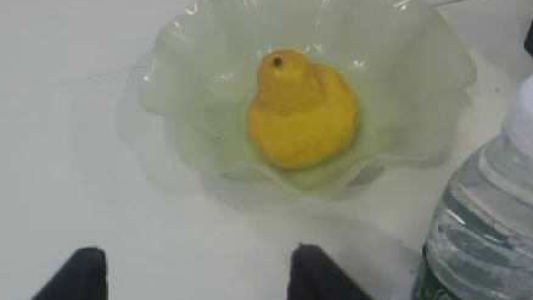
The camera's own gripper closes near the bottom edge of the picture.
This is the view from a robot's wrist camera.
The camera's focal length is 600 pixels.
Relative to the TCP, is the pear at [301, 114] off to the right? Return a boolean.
True
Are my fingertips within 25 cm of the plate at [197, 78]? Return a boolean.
False
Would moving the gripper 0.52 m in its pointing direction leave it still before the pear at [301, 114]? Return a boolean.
False
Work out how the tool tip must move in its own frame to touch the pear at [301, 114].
6.8 cm to the right / 5.2 cm down / 25.4 cm forward
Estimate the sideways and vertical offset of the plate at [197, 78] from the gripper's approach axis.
0.4 cm to the right / 5.5 cm down
